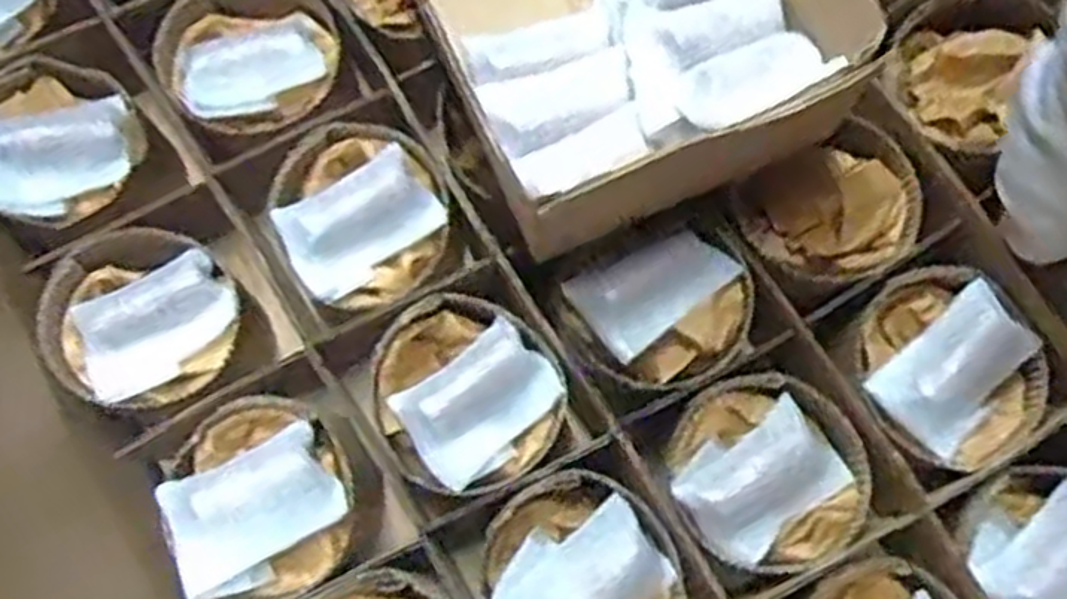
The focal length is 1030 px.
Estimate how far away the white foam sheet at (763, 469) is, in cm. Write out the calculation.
Endpoints: (699, 531), (827, 437)
Real span ≈ 6.8 cm
Span in pixels = √((827 - 699)² + (531 - 437)²) = 159 px
Distance from the camera = focal length × real span / span in pixels = 1030 × 6.8 / 159 = 44.1 cm
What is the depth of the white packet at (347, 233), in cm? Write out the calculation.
Endpoints: (292, 268), (431, 189)
Real span ≈ 7.3 cm
Span in pixels = √((431 - 292)² + (268 - 189)²) = 160 px
Distance from the camera = focal length × real span / span in pixels = 1030 × 7.3 / 160 = 47.0 cm
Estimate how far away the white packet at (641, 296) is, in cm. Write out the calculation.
Endpoints: (595, 335), (711, 244)
Real span ≈ 6.5 cm
Span in pixels = √((711 - 595)² + (335 - 244)²) = 147 px
Distance from the camera = focal length × real span / span in pixels = 1030 × 6.5 / 147 = 45.5 cm
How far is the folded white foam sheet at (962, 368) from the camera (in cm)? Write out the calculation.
Endpoints: (903, 428), (1020, 320)
Real span ≈ 7.0 cm
Span in pixels = √((1020 - 903)² + (428 - 320)²) = 159 px
Distance from the camera = focal length × real span / span in pixels = 1030 × 7.0 / 159 = 45.3 cm
